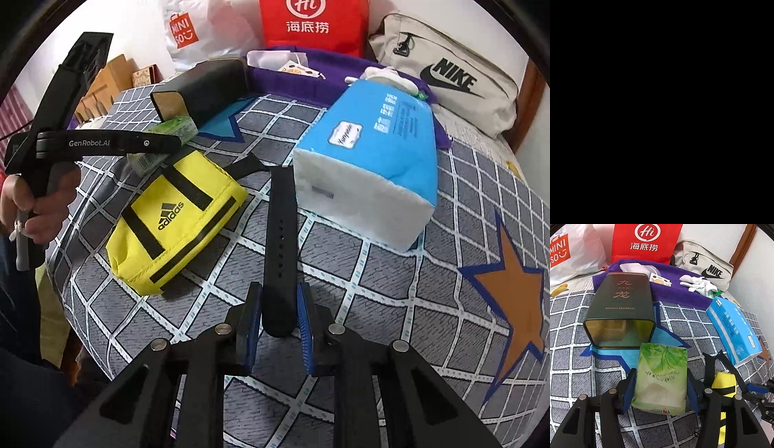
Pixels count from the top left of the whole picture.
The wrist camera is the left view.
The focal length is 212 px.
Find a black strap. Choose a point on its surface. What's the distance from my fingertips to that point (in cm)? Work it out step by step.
Where the fingertips would meet: at (281, 293), depth ~ 12.9 cm
Black strap: at (281, 248), depth ~ 13.6 cm
Forward = object depth - fingertip depth = 13.6 - 12.9 = 0.7 cm
Right of the fingertips ~ 0.0 cm
Down from the fingertips ~ -2.7 cm
Total distance = sqrt(forward**2 + right**2 + down**2) = sqrt(0.7**2 + 0.0**2 + (-2.7)**2) = 2.8 cm
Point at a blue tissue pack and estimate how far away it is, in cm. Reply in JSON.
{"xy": [375, 158], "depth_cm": 10.1}
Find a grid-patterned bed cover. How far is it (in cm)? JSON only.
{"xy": [378, 297], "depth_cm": 11.8}
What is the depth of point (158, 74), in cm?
59.0
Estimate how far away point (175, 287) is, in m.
0.133
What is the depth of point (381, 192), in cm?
10.3
